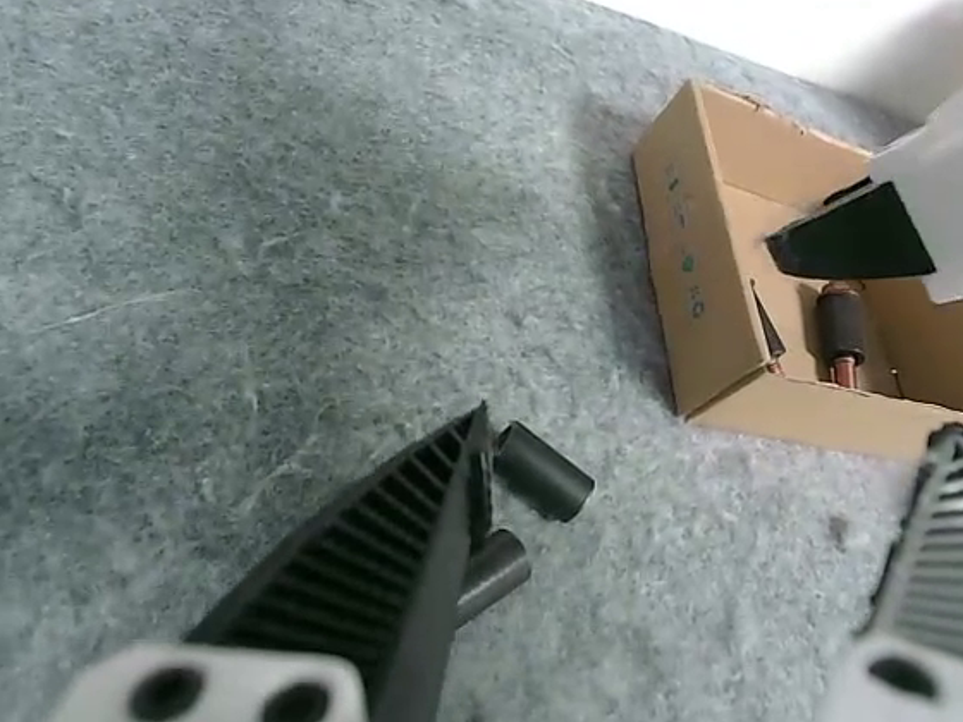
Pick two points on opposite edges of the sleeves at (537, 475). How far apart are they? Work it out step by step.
Physical size ~ 1.9 cm
Edge pixels: (521, 497), (556, 452)
Apparent size = sqrt((556 - 521)**2 + (497 - 452)**2) = 57 px
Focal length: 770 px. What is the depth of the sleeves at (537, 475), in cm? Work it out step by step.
Depth = focal length * physical size / apparent size = 770 * 1.9 / 57 = 25.7 cm
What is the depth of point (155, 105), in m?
0.272
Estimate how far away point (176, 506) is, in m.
0.209
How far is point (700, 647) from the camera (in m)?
0.264
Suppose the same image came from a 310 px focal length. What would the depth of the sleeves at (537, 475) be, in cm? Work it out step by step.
Depth = focal length * physical size / apparent size = 310 * 1.9 / 57 = 10.3 cm
